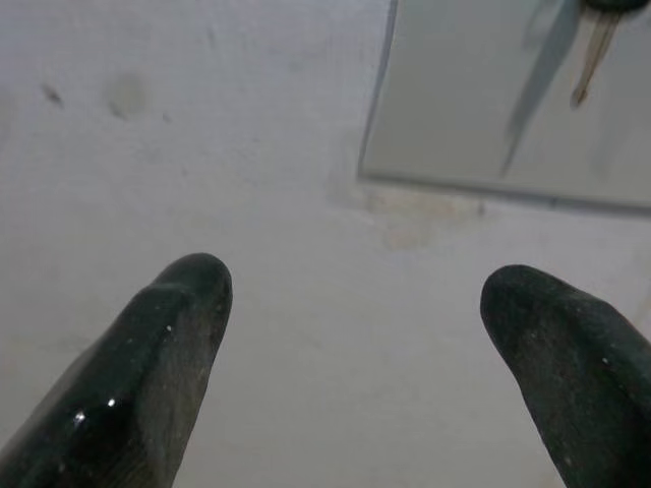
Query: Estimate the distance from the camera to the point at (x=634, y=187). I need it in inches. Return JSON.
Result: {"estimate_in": 8.4}
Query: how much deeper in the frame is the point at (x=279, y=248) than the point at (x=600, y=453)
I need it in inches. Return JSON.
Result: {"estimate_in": 6.2}
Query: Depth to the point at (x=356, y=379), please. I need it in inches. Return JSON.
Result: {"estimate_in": 10.9}
